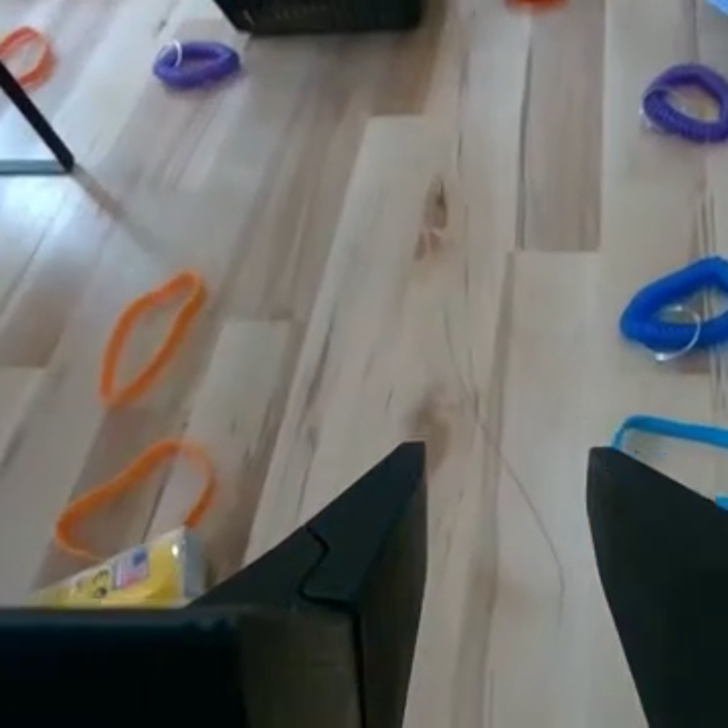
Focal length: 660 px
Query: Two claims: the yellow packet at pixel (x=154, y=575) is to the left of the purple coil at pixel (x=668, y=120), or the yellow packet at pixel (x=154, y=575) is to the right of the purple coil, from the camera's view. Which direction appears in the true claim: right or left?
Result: Left
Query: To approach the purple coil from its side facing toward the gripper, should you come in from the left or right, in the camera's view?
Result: Left
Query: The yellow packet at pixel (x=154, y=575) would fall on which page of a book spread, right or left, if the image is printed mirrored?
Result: Right
